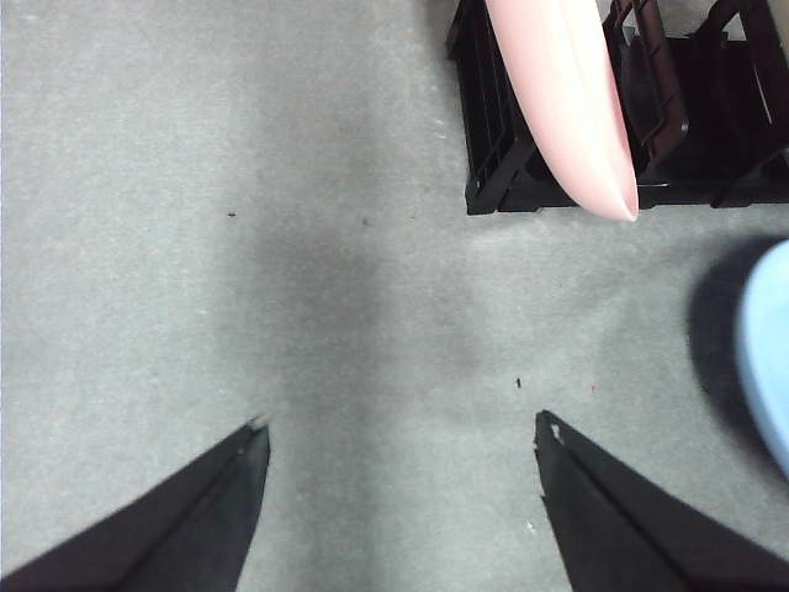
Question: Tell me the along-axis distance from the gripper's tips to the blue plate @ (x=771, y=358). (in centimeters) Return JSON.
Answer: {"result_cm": 19.1}

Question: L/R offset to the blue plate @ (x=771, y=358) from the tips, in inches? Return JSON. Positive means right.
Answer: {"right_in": 8.4}

